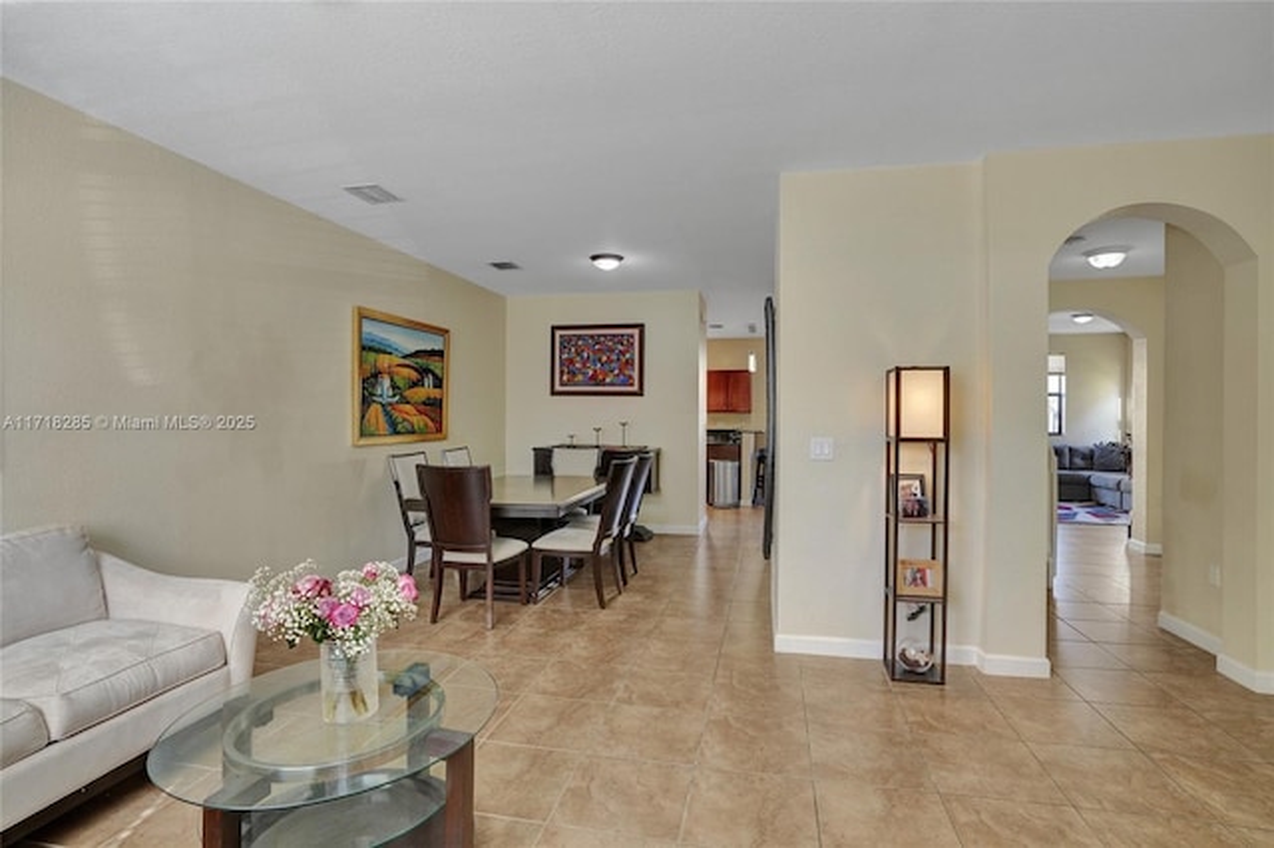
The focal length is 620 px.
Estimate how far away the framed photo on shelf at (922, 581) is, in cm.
308.2
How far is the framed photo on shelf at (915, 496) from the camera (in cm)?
315.8
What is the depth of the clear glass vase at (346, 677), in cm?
176.8
